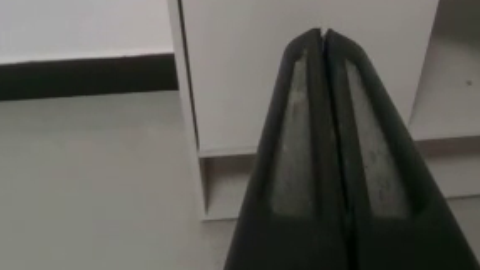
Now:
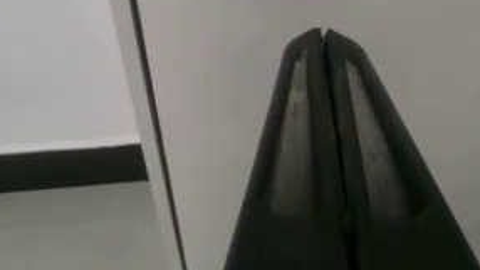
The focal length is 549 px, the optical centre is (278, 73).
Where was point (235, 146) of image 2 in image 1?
out of view
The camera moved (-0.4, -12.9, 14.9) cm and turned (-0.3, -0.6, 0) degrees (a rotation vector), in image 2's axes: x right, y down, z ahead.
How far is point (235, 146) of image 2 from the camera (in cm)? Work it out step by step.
Match in image 1: out of view, so can't triangulate
Depth by eye ≈ 31.8 cm
